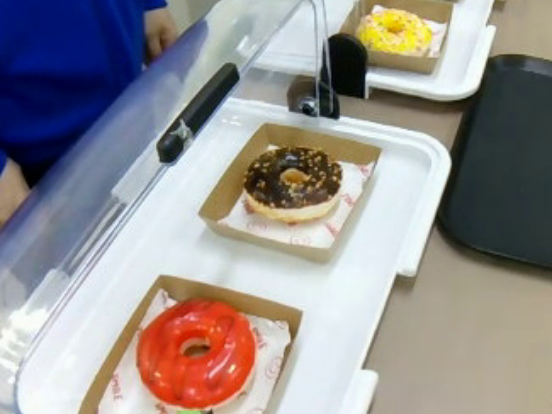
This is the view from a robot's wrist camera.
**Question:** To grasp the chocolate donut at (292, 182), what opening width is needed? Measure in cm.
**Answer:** 9.0

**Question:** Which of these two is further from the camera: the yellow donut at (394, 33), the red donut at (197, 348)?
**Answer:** yellow donut

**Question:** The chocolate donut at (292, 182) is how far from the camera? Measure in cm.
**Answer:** 58.1

